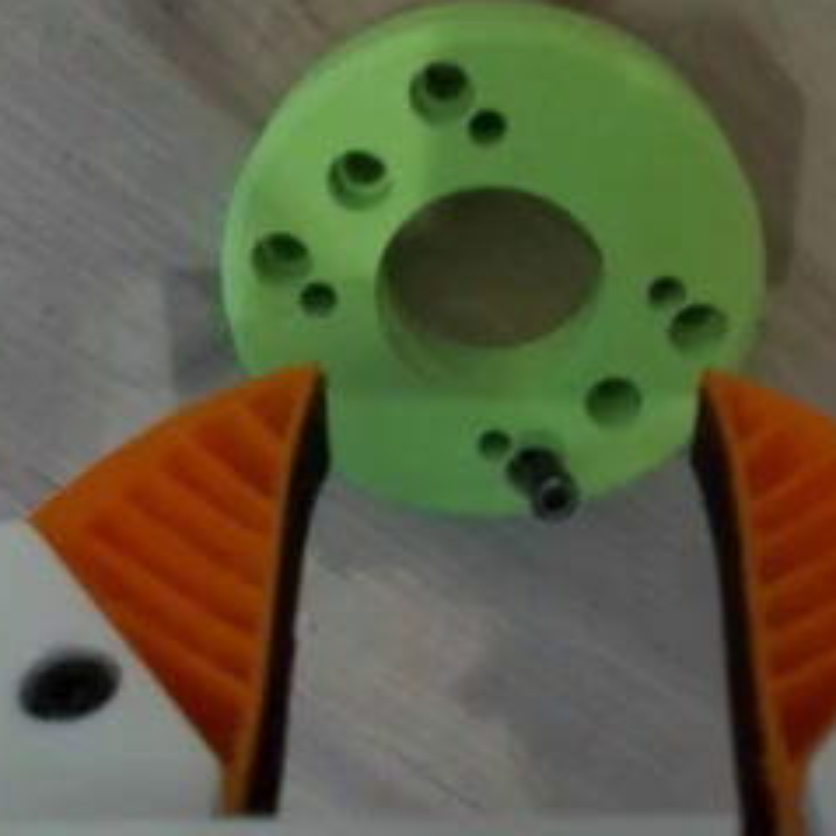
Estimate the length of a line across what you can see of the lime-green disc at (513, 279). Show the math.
Physical size ≈ 9.1 cm
Edge pixels: (324, 60), (667, 457)
Size in pixels = √((667 - 324)² + (457 - 60)²) = 525 px
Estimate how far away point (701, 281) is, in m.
0.218
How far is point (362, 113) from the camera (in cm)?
20.2
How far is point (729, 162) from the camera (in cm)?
20.0
